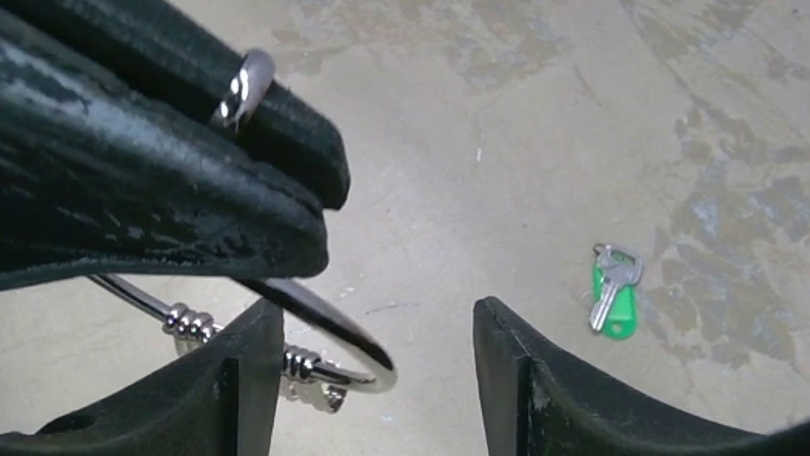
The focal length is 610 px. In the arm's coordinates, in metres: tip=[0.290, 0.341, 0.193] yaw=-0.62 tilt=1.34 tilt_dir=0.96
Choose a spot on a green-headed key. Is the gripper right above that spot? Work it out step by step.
Green-headed key: pixel (615, 295)
Spot straight below the gripper: (387, 426)
Gap right in the image ≈ 0.127 m
Gap up in the image ≈ 0.070 m
Image right, in the arm's axes = (cos(yaw), sin(yaw)) = (cos(-0.62), sin(-0.62)) = (0.814, -0.581)
Image up, in the arm's axes = (-sin(yaw), cos(yaw)) = (0.581, 0.814)
Move = gap right · image right + gap up · image up = 0.127 · (0.814, -0.581) + 0.070 · (0.581, 0.814) = (0.144, -0.017) m
Target = tip + move = (0.290, 0.341) + (0.144, -0.017) = (0.434, 0.324) m
Distance to move = √(0.144² + (-0.017)²) = 0.145 m
Lined up (within 0.02 m)? 0.145 ≥ 0.02, so no
